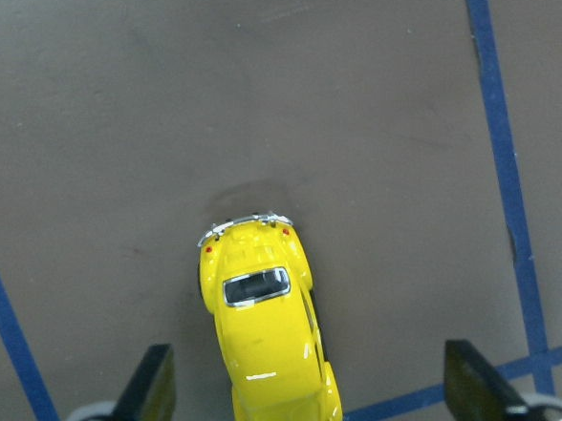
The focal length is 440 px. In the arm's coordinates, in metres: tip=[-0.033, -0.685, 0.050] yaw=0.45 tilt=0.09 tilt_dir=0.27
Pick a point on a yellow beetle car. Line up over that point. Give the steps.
Yellow beetle car: at (255, 277)
Going straight down, the gripper lands at: (302, 339)
Error right in the image: about -0.016 m
Error up in the image: about 0.023 m
Image right, in the arm's axes = (cos(yaw), sin(yaw)) = (cos(0.45), sin(0.45)) = (0.900, 0.435)
Image up, in the arm's axes = (-sin(yaw), cos(yaw)) = (-0.435, 0.900)
Move = error right * image right + error up * image up = -0.016 * (0.900, 0.435) + 0.023 * (-0.435, 0.900) = (-0.024, 0.014) m
Target = tip + move = (-0.033, -0.685) + (-0.024, 0.014) = (-0.057, -0.671) m
Distance to move = sqrt((-0.024)^2 + 0.014^2) = 0.028 m
Already lined up (within 0.02 m)? 0.028 >= 0.02, so no
